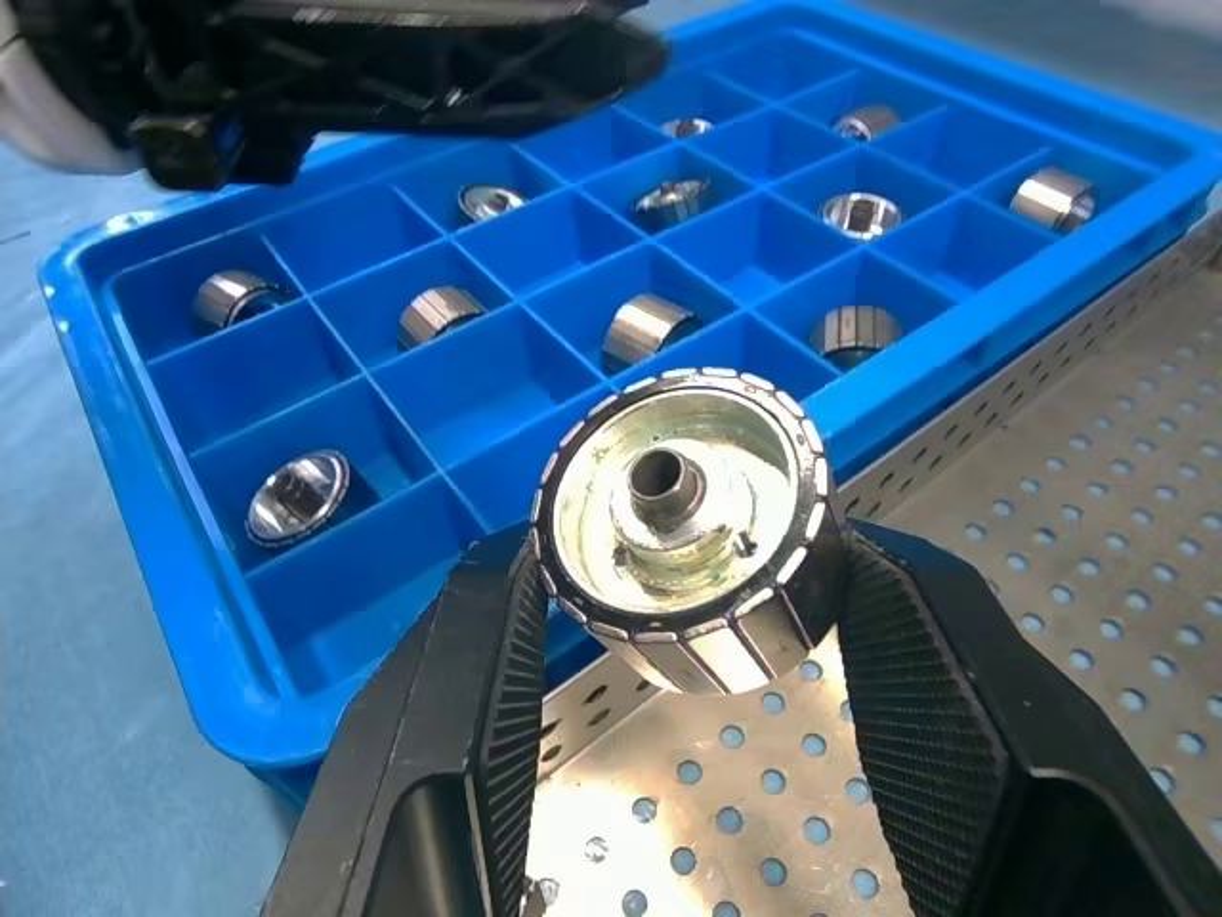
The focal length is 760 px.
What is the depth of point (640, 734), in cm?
20.1
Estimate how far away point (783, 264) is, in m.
0.312
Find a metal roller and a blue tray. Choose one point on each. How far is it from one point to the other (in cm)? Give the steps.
Metal roller: pixel (440, 310), depth ≈ 27.1 cm
Blue tray: pixel (451, 425), depth ≈ 26.8 cm
Difference across the image ≈ 4.2 cm
Depth difference = 27.1 - 26.8 = 0.3 cm
Distance = √(difference across the image² + depth difference²) = √(4.2² + 0.3²) = 4.2 cm
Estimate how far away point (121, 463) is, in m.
0.186
